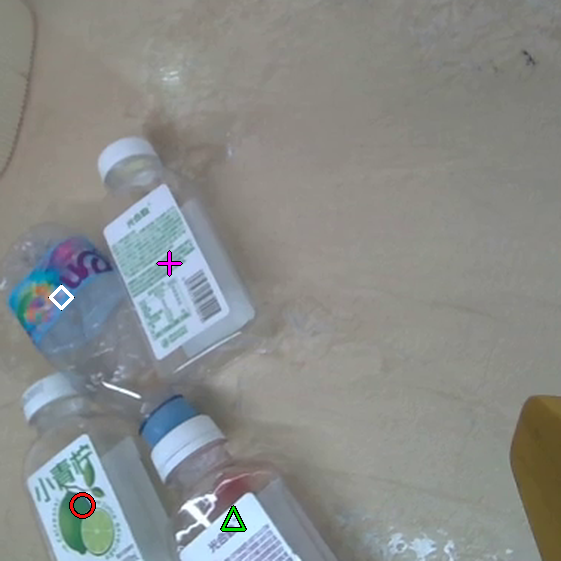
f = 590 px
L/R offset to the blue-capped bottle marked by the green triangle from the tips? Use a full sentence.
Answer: The lateral move that lines the hand up with the blue-capped bottle marked by the green triangle is 0.3 centimeters right.
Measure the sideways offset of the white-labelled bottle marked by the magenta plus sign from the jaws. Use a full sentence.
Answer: Relative to the jaws, the side-to-side position of the white-labelled bottle marked by the magenta plus sign is 3.4 centimeters left.
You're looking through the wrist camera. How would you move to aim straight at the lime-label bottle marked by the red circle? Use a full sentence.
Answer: The end effector points straight at the lime-label bottle marked by the red circle after shifting 8.1 centimeters left and 22.0 centimeters down.
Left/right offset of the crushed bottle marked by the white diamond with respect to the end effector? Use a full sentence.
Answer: The lateral shift required before the jaws line up with the crushed bottle marked by the white diamond is 10.2 centimeters left.
